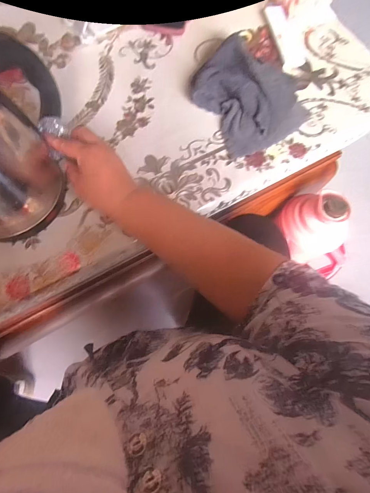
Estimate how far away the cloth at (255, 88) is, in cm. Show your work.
Edges: (218, 46), (282, 139)
Actual size ≈ 18.5 cm
Size in the image = √((282 - 218)² + (139 - 46)²) = 113 px
Focal length ≈ 280 px
Distance from the camera = focal length × actual size / size in the image = 280 × 18.5 / 113 = 45.8 cm
